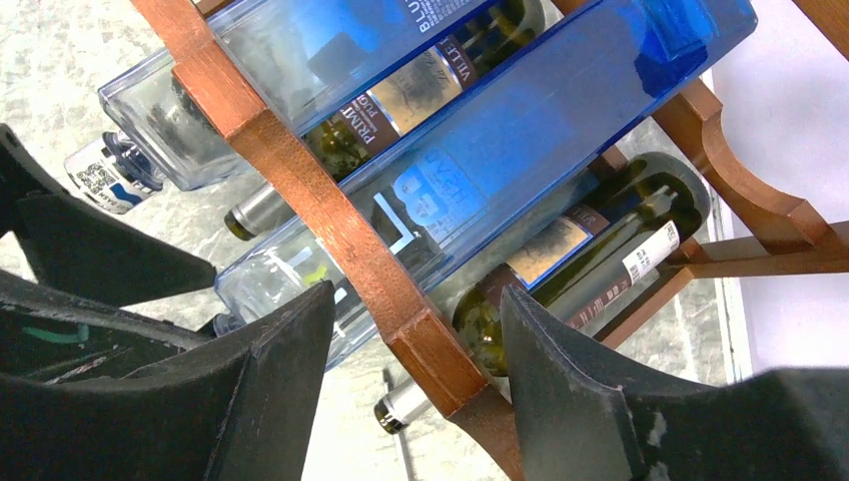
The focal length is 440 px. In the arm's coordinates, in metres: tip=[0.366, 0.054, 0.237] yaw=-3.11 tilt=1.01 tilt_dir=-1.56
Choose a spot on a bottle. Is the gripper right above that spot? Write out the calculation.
Bottle: pixel (611, 237)
Spot straight below the gripper: (415, 293)
Offset right in the image ≈ 0.134 m
Offset up in the image ≈ 0.040 m
Image right, in the arm's axes = (cos(yaw), sin(yaw)) = (cos(-3.11), sin(-3.11)) = (-1.000, -0.032)
Image up, in the arm's axes = (-sin(yaw), cos(yaw)) = (0.032, -1.000)
Move = offset right × image right + offset up × image up = 0.134 × (-1.000, -0.032) + 0.040 × (0.032, -1.000) = (-0.133, -0.044) m
New position = tip + move = (0.366, 0.054) + (-0.133, -0.044) = (0.233, 0.010) m
Length of the move = √((-0.133)² + (-0.044)²) = 0.140 m
Lined up (within 0.02 m)? 0.140 ≥ 0.02, so no
